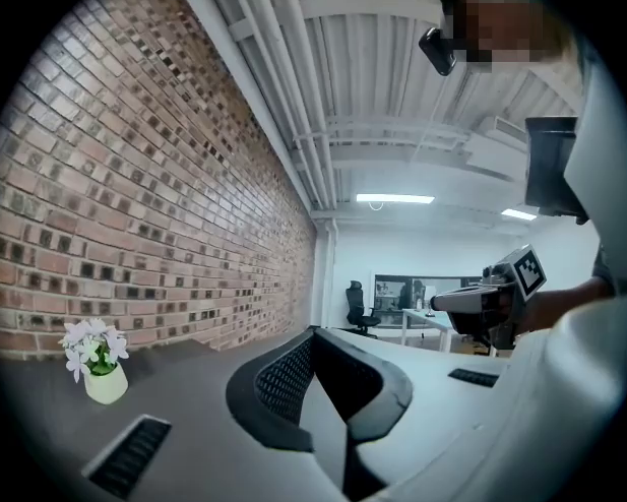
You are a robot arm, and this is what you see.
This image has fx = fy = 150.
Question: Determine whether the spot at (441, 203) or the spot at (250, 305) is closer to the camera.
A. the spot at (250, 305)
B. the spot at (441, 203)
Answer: A

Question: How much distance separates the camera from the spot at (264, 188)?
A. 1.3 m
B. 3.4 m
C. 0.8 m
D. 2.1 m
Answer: A

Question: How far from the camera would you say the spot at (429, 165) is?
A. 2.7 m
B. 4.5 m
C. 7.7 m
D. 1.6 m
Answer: D

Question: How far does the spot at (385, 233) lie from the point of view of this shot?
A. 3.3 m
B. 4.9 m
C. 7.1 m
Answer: A

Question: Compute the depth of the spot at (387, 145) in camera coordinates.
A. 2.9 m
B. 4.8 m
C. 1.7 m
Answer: C

